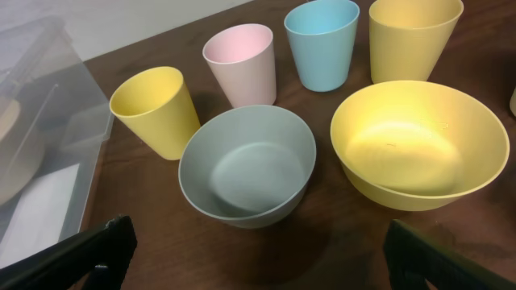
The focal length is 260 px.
**Question:** What translation of the gripper, in its own frame, lands the fingertips on the blue cup at pixel (321, 20)?
a: left 7 centimetres, up 8 centimetres and forward 26 centimetres b: right 7 centimetres, up 8 centimetres and forward 26 centimetres c: right 7 centimetres, down 8 centimetres and forward 26 centimetres d: left 7 centimetres, down 8 centimetres and forward 26 centimetres
**Answer:** b: right 7 centimetres, up 8 centimetres and forward 26 centimetres

**Question:** If the gripper moves 10 centimetres in the direction it points, is it still short of the yellow bowl at pixel (420, 139), or not?
a: No b: Yes
**Answer:** b: Yes

**Question:** What is the separation between the fingertips and the grey bowl at pixel (247, 162)?
a: 28 centimetres b: 18 centimetres
**Answer:** b: 18 centimetres

**Question:** Would a move to the left bring the gripper in line with the yellow bowl at pixel (420, 139)?
a: Yes b: No
**Answer:** b: No

